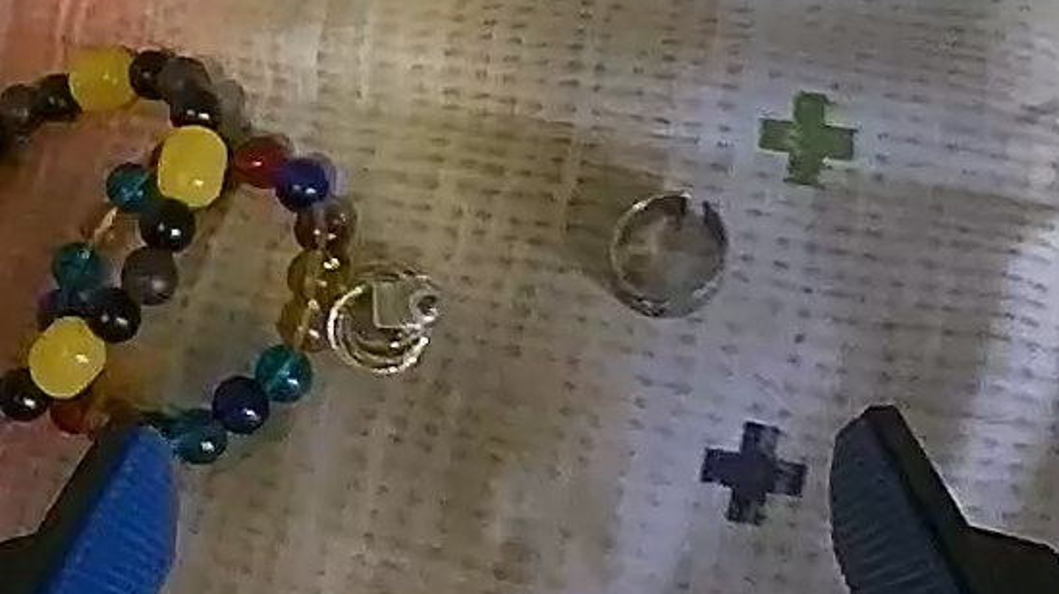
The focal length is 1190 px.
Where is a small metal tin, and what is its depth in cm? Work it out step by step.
Pixel: (670, 247)
Opposite edges: (667, 191), (667, 317)
Size in pixels = 317 - 191 = 126 px
True size: about 2.1 cm
Depth = focal length * true size / size in pixels = 1190 * 2.1 / 126 = 19.8 cm
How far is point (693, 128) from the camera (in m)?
0.204
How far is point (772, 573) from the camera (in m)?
0.171
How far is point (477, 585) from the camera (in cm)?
17.7
